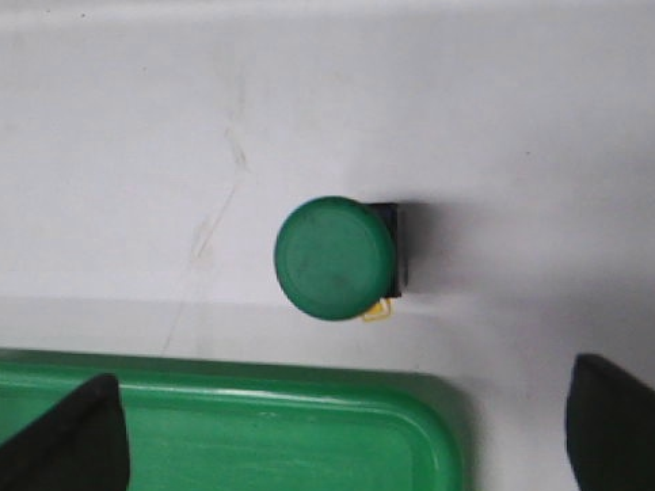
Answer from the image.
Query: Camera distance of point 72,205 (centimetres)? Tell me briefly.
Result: I'd estimate 31.2 cm.
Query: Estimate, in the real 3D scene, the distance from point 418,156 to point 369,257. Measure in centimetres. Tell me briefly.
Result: About 8.5 cm, straight-line.
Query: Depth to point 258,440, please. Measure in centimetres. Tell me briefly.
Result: Depth: 29.3 cm.
